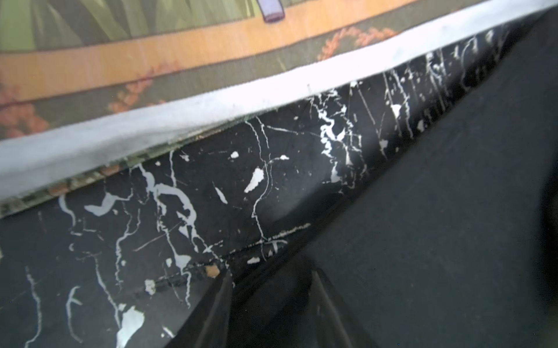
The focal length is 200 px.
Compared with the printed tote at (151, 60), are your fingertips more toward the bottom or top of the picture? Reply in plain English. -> The fingertips are closer to the bottom edge than the printed tote at (151, 60).
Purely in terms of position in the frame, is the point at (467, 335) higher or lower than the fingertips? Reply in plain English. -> In the frame, the point at (467, 335) appears lower than the fingertips.
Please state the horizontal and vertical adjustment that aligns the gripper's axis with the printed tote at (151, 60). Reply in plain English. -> Move 0.054 meters left and 0.090 meters up.
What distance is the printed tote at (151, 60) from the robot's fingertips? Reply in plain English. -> About 0.110 meters from the printed tote at (151, 60).
